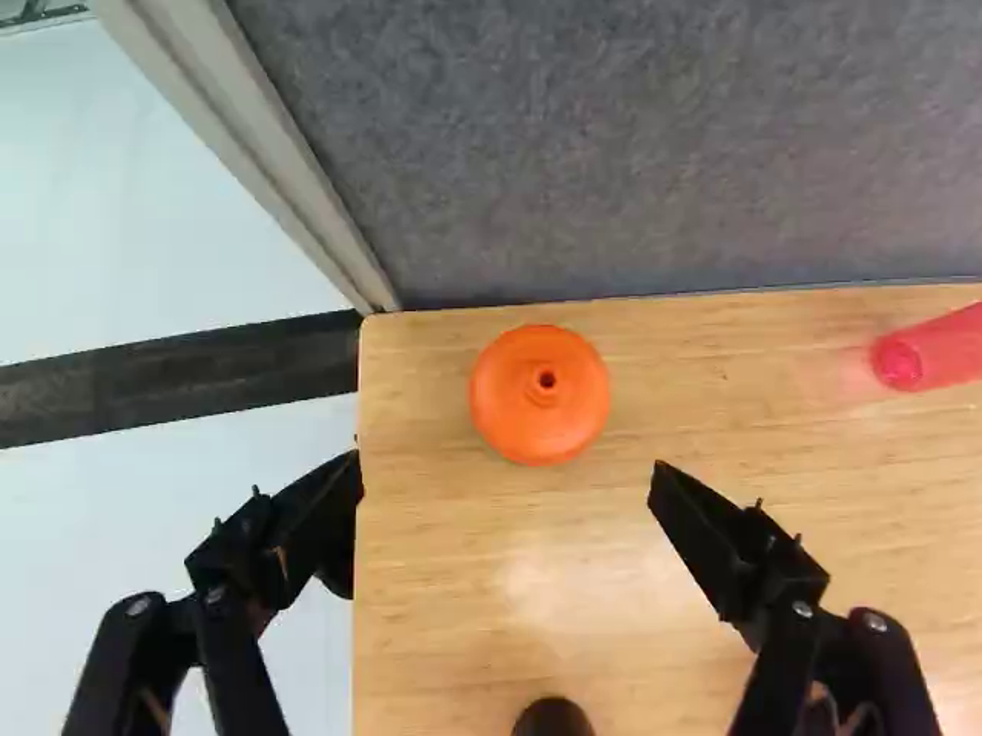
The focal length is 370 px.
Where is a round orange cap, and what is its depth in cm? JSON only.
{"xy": [537, 393], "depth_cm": 15.6}
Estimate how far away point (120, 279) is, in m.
1.13
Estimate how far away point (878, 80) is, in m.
0.19
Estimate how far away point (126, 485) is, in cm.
99.6
